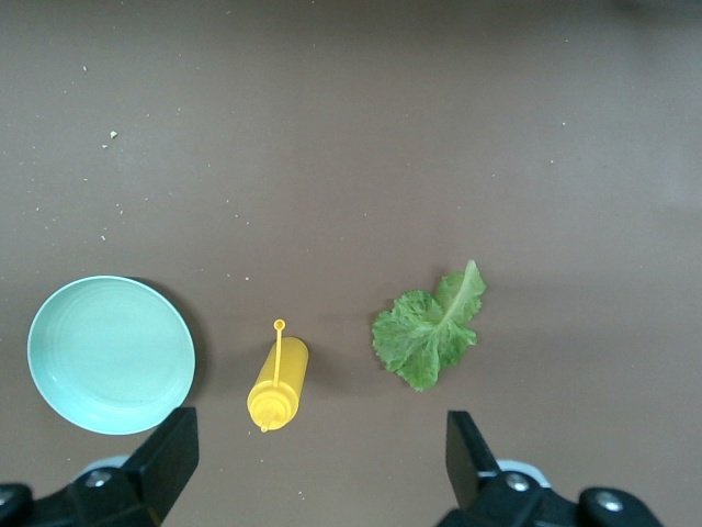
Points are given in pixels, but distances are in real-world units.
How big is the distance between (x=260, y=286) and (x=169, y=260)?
0.11 metres

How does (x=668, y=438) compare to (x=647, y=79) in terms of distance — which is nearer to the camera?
(x=647, y=79)

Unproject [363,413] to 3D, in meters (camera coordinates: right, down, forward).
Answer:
(0.013, 0.192, 0.549)

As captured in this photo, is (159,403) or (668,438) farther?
(668,438)

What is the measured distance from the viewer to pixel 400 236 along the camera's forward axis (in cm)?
51.9

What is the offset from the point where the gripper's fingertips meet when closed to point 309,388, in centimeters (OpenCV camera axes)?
(-4.5, 9.7, 37.9)

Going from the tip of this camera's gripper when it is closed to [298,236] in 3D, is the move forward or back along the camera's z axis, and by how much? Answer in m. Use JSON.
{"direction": "forward", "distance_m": 0.352}

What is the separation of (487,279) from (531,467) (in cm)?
26.5

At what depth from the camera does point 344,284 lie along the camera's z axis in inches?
20.68

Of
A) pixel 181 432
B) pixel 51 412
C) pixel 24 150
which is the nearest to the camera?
pixel 181 432

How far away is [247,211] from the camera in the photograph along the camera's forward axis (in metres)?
0.51

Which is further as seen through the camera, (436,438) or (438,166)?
(436,438)

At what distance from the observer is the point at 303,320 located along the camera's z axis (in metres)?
0.53

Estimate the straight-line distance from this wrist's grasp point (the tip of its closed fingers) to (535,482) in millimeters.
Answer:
83

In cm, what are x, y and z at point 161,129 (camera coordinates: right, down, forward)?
(-22.5, -16.0, 49.4)

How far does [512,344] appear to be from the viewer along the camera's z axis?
1.776 feet

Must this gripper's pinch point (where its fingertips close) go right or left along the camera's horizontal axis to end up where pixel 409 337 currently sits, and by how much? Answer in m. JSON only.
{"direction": "right", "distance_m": 0.079}

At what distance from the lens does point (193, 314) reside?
0.53 metres

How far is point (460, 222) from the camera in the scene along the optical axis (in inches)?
20.42

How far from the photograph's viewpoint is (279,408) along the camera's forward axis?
0.38 m

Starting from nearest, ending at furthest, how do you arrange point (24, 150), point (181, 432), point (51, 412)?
point (181, 432), point (24, 150), point (51, 412)

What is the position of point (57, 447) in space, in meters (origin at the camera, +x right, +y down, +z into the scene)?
(-0.384, 0.236, 0.545)

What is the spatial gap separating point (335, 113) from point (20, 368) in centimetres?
50.4

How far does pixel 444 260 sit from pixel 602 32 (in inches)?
12.77

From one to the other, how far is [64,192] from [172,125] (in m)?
0.15

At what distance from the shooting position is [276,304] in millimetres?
526

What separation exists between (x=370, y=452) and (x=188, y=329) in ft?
0.93
